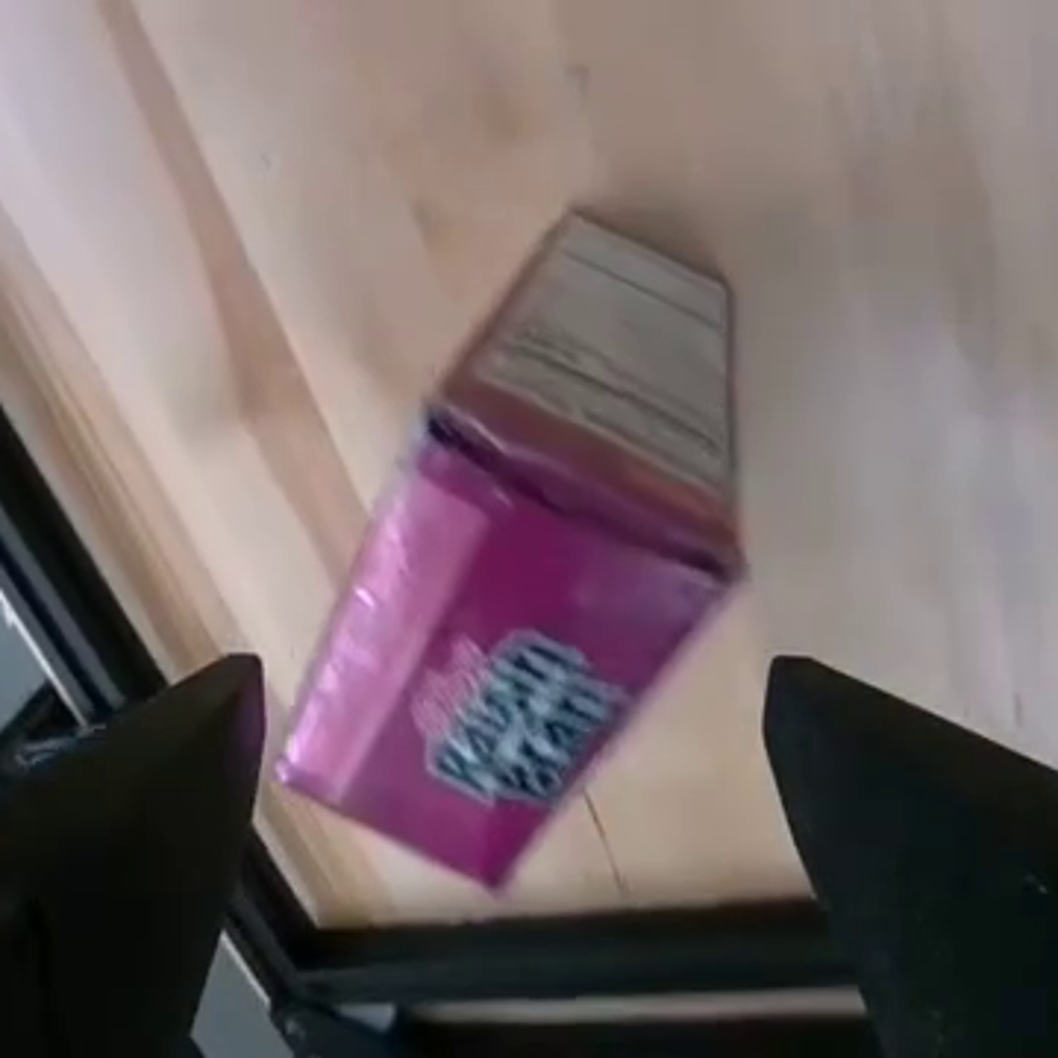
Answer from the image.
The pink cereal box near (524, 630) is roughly 4.1 cm across.
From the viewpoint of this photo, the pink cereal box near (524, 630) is 12.1 cm away.
